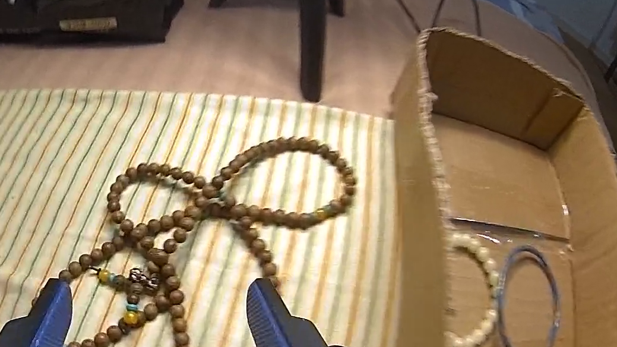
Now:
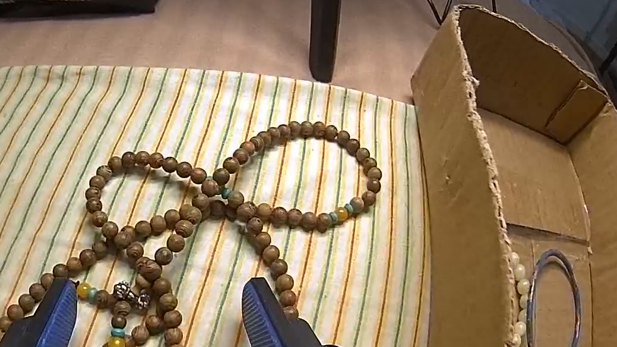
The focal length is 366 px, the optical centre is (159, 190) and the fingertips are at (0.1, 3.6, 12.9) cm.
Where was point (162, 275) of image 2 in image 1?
[169, 262]
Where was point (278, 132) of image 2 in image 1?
[268, 146]
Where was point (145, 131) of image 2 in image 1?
[156, 146]
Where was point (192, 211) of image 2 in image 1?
[193, 210]
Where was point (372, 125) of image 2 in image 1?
[351, 138]
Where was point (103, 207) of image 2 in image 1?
[121, 208]
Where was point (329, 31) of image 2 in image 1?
[315, 56]
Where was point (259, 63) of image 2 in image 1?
[256, 87]
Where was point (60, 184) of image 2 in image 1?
[86, 189]
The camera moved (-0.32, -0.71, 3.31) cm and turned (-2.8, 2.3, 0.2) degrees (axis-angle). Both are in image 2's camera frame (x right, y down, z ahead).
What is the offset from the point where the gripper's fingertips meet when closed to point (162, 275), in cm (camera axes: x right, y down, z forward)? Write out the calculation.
In image 1: (169, 262)
Lens distortion: small
Corrected for the turn = (169, 262) rotated by (2.8, -2.3, -0.2) degrees = (154, 244)
Parallax in y = 244 - 275 = -31 px
Pixels from centre = 244 - 190 = 54 px
Depth = (focal length * move down - pixels from centre * move ahead) / parallax = (366 * (-0.71) - 54 * 3.31) / (-31) = (-259.86 - 178.74) / (-31) = -438.6 / (-31) = 14.1 cm
Right of the camera = (x - centre x) * depth / focal length = (162 - 159) * 14.1 / 366 = 0.1 cm
Down from the camera = (y - centre y) * depth / focal length = (275 - 190) * 14.1 / 366 = 3.3 cm
Offset = (right, down, depth) - fingertips = (0.1, 3.3, 14.1) - (0.1, 3.6, 12.9) = (0.0, -0.3, 1.2) cm
Would the fingertips close on that exact spot? maybe
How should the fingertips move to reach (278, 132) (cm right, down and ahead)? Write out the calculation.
In image 1: (268, 146)
Lens distortion: too large to triangulate
Depth: about 15.7 cm
Right of the camera: about 5.4 cm
Down from the camera: about -2.6 cm
Offset = (right, down, depth) - fingertips = (5.4, -2.6, 15.7) - (0.1, 3.6, 12.9) = (5.3, -6.2, 2.8) cm
Would the fingertips close on that exact spot? no
